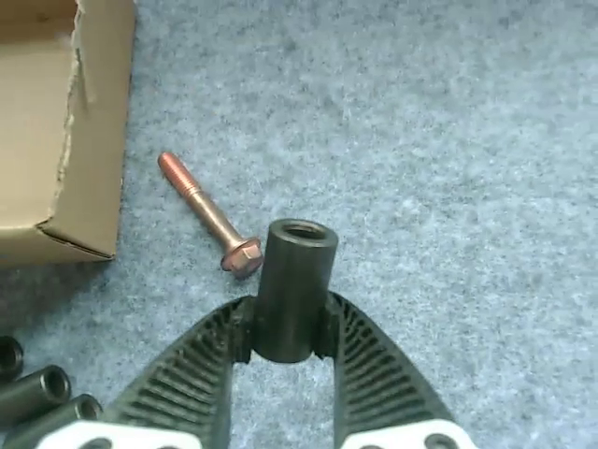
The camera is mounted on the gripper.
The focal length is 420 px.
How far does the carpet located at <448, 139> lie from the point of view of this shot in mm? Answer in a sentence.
Looking through the camera, the carpet located at <448, 139> is about 207 millimeters away.
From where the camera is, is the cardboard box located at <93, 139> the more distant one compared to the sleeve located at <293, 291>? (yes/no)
yes
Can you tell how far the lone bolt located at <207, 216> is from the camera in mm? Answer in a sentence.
Along the camera's viewing axis, the lone bolt located at <207, 216> is 196 millimeters out.
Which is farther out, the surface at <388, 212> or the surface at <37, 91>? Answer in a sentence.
As for the surface at <388, 212> and the surface at <37, 91>, the farther away is the surface at <37, 91>.
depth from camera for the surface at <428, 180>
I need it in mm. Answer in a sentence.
From where the picture was taken, the surface at <428, 180> is about 202 millimeters away.
